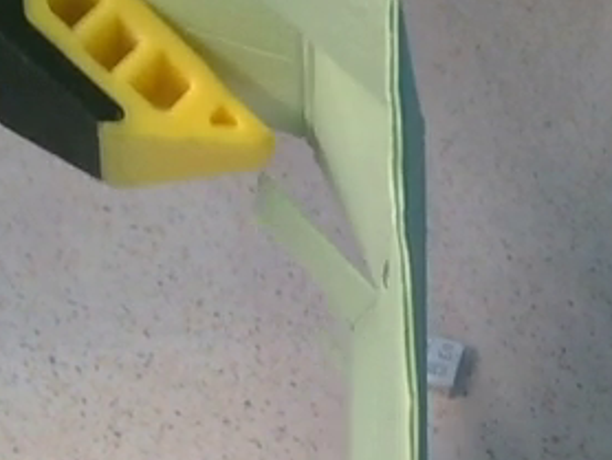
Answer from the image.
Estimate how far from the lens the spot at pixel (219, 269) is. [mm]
565 mm

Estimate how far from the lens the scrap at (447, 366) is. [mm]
491 mm

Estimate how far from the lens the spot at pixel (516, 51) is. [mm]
687 mm

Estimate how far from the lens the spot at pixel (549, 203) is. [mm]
584 mm

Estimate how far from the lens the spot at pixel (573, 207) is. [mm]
579 mm

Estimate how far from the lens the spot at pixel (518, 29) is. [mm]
705 mm

